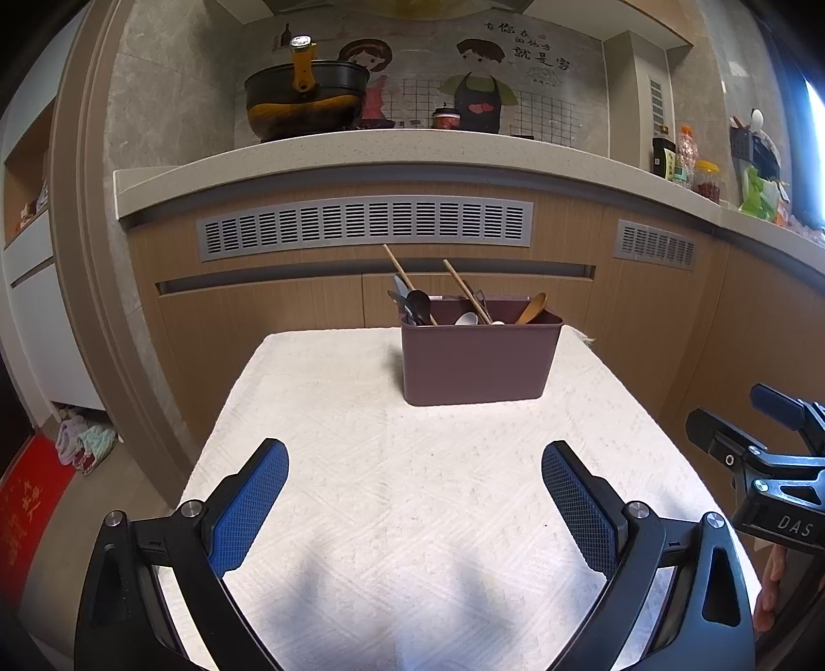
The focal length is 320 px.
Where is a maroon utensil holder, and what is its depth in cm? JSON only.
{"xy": [476, 361], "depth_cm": 34.6}
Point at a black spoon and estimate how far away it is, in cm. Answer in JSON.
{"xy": [419, 305], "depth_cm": 37.5}
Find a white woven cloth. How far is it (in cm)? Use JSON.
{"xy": [412, 464], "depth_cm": 29.4}
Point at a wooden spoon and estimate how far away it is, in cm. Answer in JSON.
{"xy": [533, 308], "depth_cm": 38.3}
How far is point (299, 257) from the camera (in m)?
0.49
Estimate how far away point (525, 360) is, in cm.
35.0
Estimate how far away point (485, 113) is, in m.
0.83
